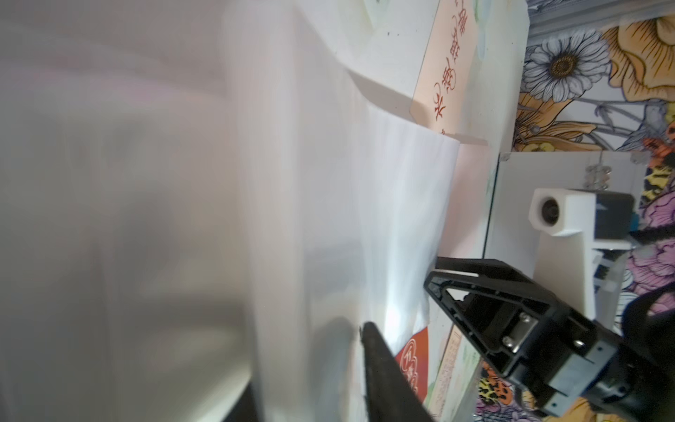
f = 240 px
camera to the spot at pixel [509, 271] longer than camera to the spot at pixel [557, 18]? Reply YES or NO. NO
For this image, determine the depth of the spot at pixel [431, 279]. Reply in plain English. The distance from the camera to the spot at pixel [431, 279] is 0.191 m.
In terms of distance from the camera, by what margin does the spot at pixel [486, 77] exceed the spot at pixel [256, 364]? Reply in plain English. The camera's distance to the spot at pixel [486, 77] is greater than its distance to the spot at pixel [256, 364] by 0.199 m.
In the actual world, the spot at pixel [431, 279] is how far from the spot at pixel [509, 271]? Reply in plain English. Measured in 3D, the distance from the spot at pixel [431, 279] to the spot at pixel [509, 271] is 0.076 m.
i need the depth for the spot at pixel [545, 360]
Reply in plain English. From where the picture was taken, the spot at pixel [545, 360] is about 0.162 m away.
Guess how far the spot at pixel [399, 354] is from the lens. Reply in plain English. The spot at pixel [399, 354] appears at a camera distance of 0.211 m.
